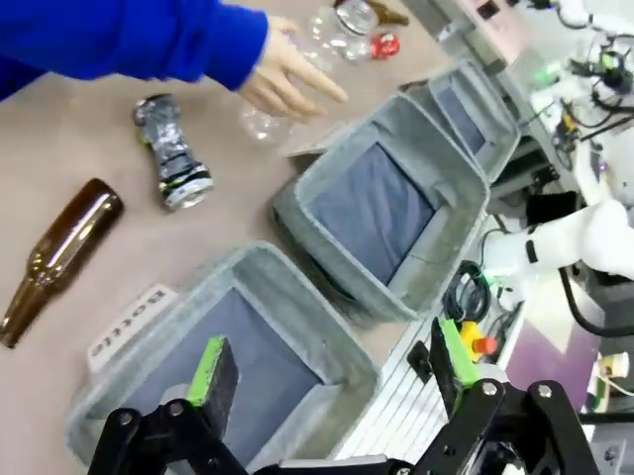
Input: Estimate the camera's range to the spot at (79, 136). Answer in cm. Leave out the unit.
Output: 35.1
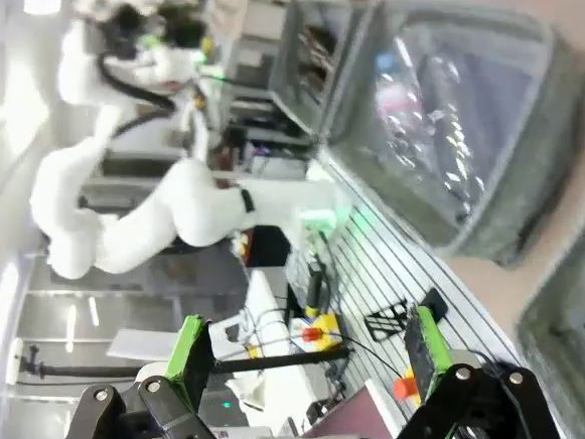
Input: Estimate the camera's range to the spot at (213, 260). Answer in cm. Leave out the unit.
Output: 395.7
